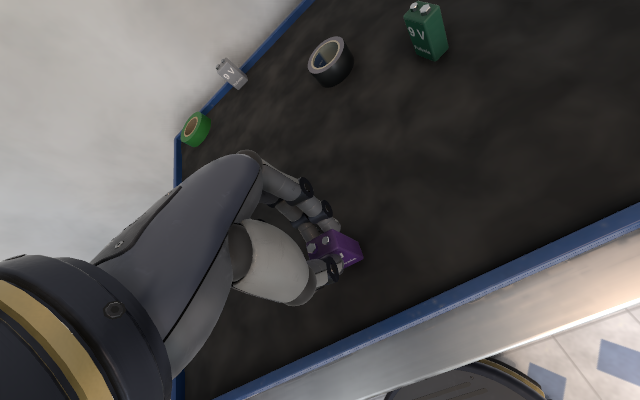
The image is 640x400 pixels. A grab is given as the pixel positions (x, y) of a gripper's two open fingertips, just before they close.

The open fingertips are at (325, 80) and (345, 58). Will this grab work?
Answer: No

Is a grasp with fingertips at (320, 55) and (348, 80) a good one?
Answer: Yes

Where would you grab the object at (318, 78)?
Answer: [[311, 87], [358, 44]]

